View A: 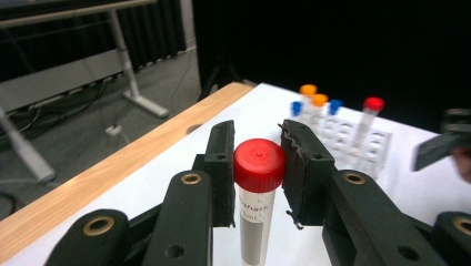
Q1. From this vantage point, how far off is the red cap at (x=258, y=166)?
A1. about 9.0 centimetres

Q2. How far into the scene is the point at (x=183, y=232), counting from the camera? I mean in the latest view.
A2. about 5.1 centimetres

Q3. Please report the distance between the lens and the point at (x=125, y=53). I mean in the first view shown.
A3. about 161.6 centimetres

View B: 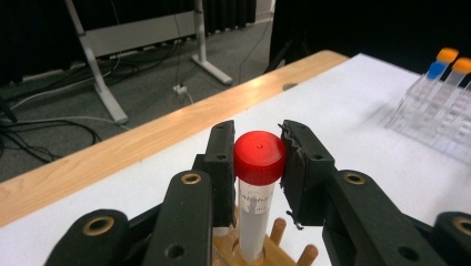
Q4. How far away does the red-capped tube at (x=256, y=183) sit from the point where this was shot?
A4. about 8.7 centimetres

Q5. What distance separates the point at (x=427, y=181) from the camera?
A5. about 32.2 centimetres

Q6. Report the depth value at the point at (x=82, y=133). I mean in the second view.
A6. about 130.0 centimetres

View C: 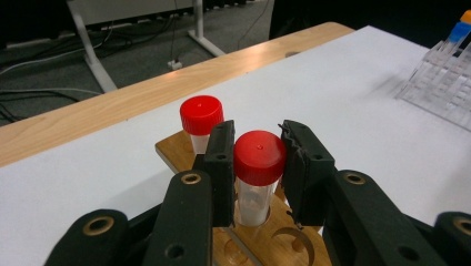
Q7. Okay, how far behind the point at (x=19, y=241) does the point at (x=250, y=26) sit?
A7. about 192.4 centimetres

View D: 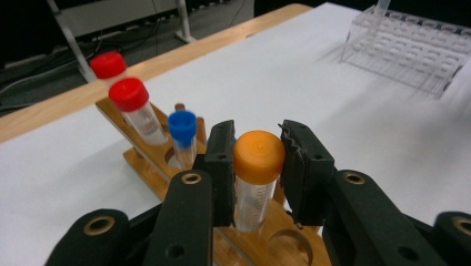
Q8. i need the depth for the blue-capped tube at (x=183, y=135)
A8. about 12.5 centimetres

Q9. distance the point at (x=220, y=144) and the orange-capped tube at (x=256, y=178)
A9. about 1.8 centimetres

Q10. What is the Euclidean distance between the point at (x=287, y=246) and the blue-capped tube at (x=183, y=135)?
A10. about 7.9 centimetres

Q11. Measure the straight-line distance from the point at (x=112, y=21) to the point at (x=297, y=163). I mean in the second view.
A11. about 200.8 centimetres

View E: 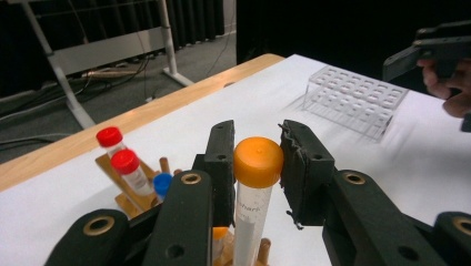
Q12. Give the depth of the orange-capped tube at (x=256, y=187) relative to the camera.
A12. about 9.4 centimetres

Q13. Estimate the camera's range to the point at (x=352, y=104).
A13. about 41.5 centimetres

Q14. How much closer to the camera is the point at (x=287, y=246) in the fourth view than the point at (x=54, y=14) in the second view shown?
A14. 147.4 centimetres

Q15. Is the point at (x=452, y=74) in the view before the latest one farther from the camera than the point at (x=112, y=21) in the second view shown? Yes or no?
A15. no

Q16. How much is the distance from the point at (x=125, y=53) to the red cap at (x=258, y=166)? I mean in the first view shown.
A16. about 178.9 centimetres

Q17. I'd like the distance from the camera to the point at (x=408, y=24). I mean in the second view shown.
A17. about 91.5 centimetres

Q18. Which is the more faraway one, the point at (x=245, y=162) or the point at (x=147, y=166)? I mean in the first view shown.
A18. the point at (x=147, y=166)

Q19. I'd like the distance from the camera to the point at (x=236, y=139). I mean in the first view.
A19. about 48.2 centimetres

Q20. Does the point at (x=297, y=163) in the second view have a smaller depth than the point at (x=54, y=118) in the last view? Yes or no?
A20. yes

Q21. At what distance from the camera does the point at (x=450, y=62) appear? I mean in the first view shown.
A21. about 71.8 centimetres

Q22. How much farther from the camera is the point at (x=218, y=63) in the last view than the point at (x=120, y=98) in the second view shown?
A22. 63.9 centimetres

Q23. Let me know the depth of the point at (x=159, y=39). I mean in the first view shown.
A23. about 236.4 centimetres

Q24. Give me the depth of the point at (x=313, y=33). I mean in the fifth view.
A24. about 120.6 centimetres

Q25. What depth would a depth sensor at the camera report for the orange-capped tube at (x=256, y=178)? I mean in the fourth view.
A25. about 8.7 centimetres

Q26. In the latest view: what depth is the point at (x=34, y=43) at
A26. about 168.6 centimetres

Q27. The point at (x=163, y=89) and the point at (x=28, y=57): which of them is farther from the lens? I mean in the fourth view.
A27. the point at (x=28, y=57)

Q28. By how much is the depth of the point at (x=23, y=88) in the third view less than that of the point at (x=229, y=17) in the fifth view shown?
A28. 144.7 centimetres

